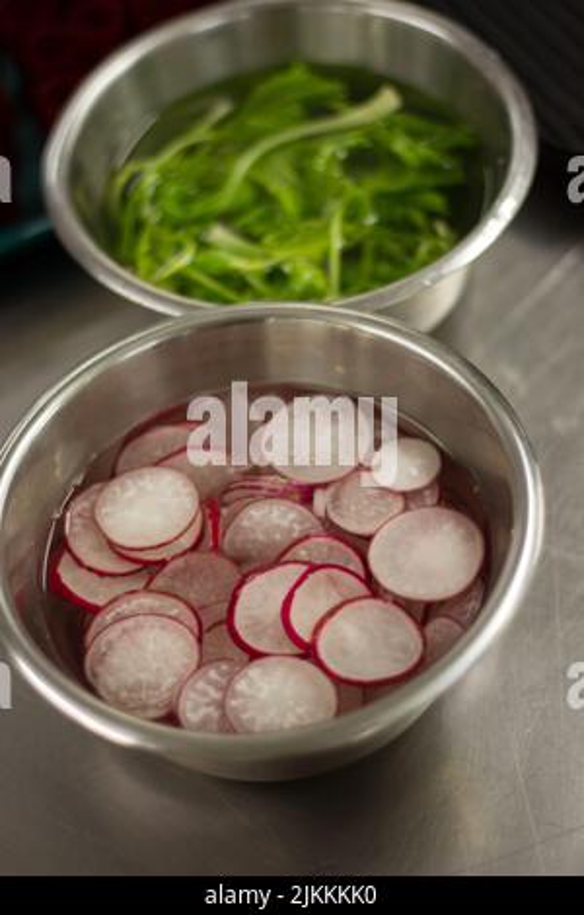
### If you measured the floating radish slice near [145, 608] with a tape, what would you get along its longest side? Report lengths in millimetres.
29 millimetres

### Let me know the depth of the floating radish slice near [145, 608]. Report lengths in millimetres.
569 millimetres

